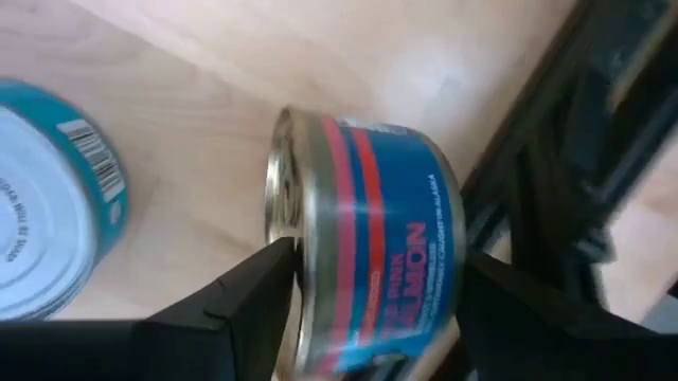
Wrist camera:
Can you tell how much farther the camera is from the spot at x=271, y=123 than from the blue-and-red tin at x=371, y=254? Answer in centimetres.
Approximately 6.9 cm
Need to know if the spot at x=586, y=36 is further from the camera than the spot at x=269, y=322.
Yep
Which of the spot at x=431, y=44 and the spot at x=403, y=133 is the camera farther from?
The spot at x=431, y=44
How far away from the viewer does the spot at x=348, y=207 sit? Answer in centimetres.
Approximately 7.6 cm
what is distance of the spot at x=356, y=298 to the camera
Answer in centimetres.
Approximately 7.7 cm
